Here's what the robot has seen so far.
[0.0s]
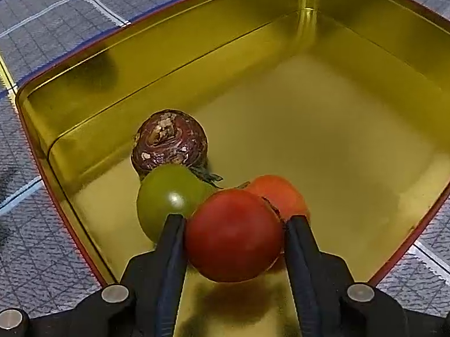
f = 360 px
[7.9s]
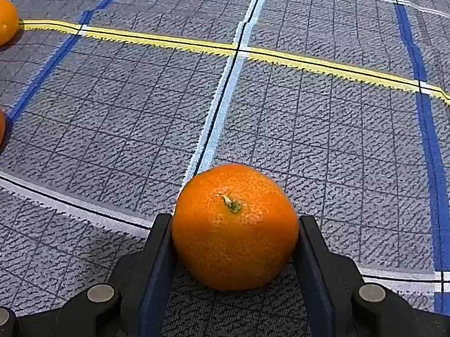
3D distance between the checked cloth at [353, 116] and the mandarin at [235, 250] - 9.9cm.
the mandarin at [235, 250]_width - 4.0cm.
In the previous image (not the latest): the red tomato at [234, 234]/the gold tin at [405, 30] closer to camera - The red tomato.
